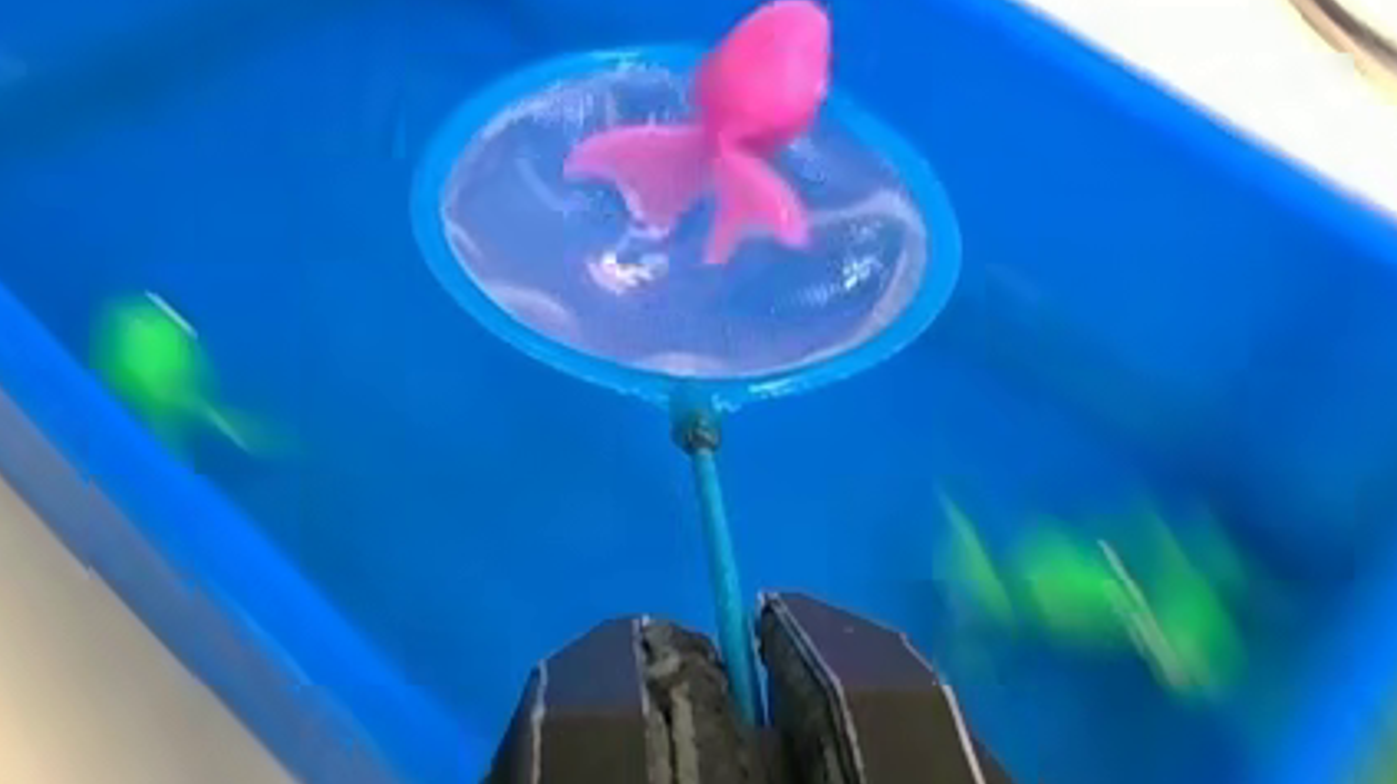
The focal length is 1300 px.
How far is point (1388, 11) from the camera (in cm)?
40.6
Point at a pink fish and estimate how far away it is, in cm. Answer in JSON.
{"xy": [759, 90], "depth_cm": 19.1}
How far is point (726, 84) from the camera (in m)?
0.190
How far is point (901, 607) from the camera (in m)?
0.229
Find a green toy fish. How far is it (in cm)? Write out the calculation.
Location: (1161, 594)
Edges: (941, 582), (1233, 614)
Span in the image = sqrt((1233 - 941)^2 + (614 - 582)^2) = 294 px
Actual span ≈ 5.4 cm
Depth = focal length * actual span / span in the image = 1300 * 5.4 / 294 = 23.9 cm
